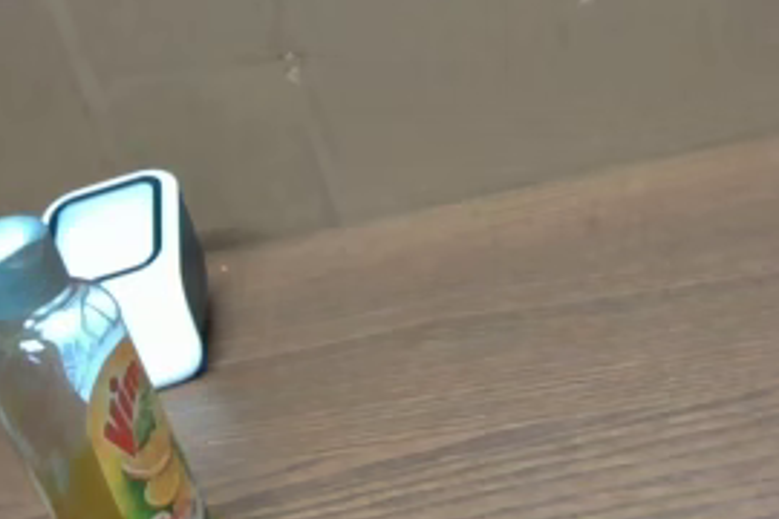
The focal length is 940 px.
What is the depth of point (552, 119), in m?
0.61
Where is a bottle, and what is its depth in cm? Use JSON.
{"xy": [76, 399], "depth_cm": 31.5}
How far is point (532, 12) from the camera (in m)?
0.58
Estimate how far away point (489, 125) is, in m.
0.61
